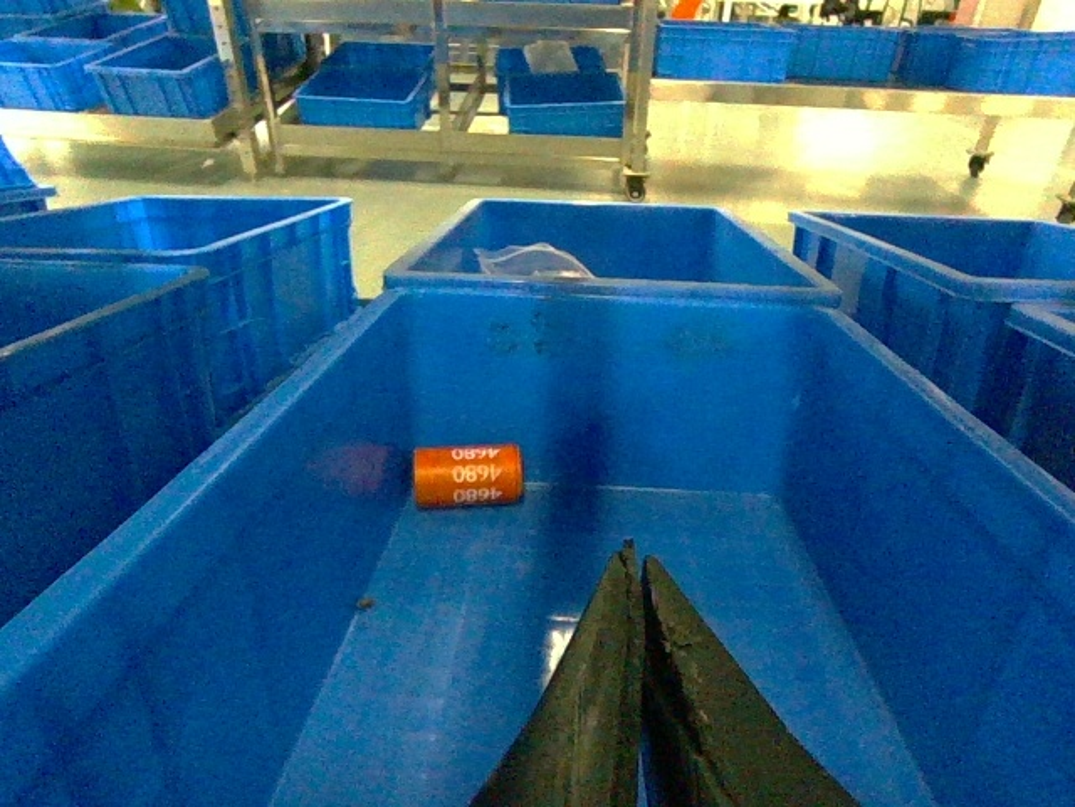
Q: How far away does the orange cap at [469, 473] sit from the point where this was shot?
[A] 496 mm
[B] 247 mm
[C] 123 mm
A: A
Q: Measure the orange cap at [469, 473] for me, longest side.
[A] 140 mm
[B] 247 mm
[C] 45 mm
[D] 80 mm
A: D
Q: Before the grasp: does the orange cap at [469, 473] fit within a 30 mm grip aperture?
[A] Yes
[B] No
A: B
